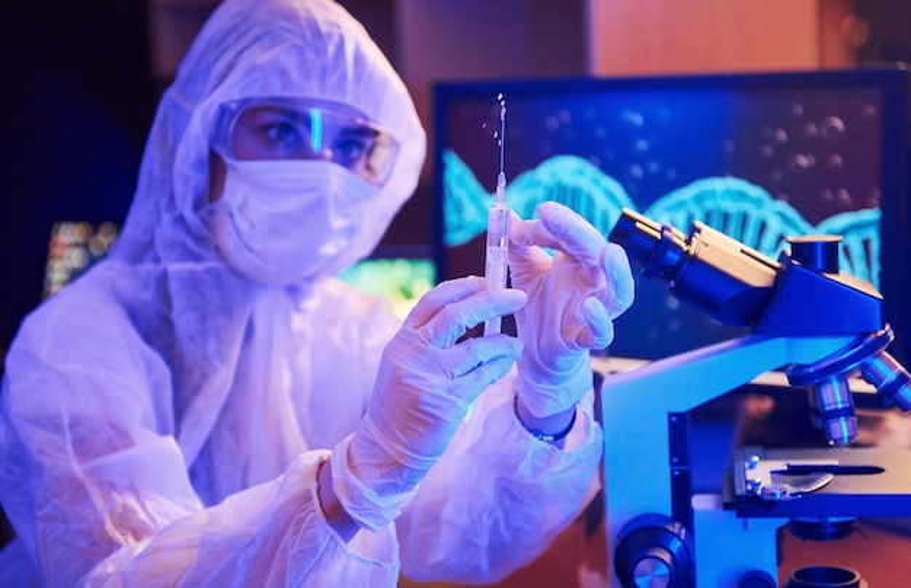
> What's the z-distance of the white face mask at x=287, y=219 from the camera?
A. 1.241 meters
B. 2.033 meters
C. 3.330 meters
A
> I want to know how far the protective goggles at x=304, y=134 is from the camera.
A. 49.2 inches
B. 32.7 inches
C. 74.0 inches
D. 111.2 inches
A
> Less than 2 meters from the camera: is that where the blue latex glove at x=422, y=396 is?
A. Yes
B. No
A
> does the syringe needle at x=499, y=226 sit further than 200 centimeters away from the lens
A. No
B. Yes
A
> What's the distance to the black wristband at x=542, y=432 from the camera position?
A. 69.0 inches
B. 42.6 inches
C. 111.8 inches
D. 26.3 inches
B
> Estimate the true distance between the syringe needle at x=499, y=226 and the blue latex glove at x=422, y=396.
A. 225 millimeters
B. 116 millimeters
B
